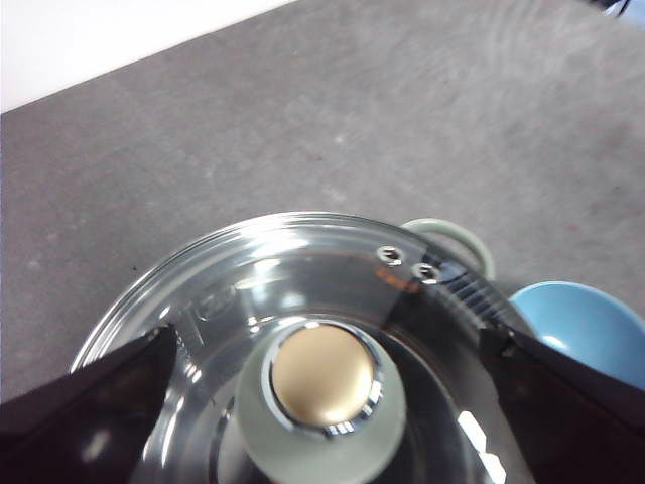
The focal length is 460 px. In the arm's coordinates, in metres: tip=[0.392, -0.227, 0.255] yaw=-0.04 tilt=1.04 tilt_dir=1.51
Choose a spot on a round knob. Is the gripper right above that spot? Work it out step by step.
Round knob: pixel (324, 367)
Going straight down, the gripper lands at: (328, 394)
Gap right in the picture: about -0.001 m
Gap up in the picture: about 0.010 m
Picture right, in the arm's axes = (cos(yaw), sin(yaw)) = (cos(-0.04), sin(-0.04)) = (0.999, -0.040)
Picture up, in the arm's axes = (-sin(yaw), cos(yaw)) = (0.040, 0.999)
Move = gap right * picture right + gap up * picture up = -0.001 * (0.999, -0.040) + 0.010 * (0.040, 0.999) = (-0.001, 0.010) m
Goal = tip + move = (0.392, -0.227) + (-0.001, 0.010) = (0.391, -0.217) m
Distance to move = sqrt((-0.001)^2 + 0.010^2) = 0.010 m
Lined up (within 0.02 m)? 0.010 < 0.02, so yes
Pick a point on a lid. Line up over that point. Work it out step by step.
Lid: pixel (326, 327)
Going straight down, the gripper lands at: (328, 394)
Gap right in the picture: about 0.000 m
Gap up in the picture: about 0.028 m
Picture right, in the arm's axes = (cos(yaw), sin(yaw)) = (cos(-0.04), sin(-0.04)) = (0.999, -0.040)
Picture up, in the arm's axes = (-sin(yaw), cos(yaw)) = (0.040, 0.999)
Move = gap right * picture right + gap up * picture up = 0.000 * (0.999, -0.040) + 0.028 * (0.040, 0.999) = (0.001, 0.028) m
Goal = tip + move = (0.392, -0.227) + (0.001, 0.028) = (0.393, -0.199) m
Distance to move = sqrt(0.001^2 + 0.028^2) = 0.028 m
Lined up before the move (within 0.02 m)? 0.028 >= 0.02, so no
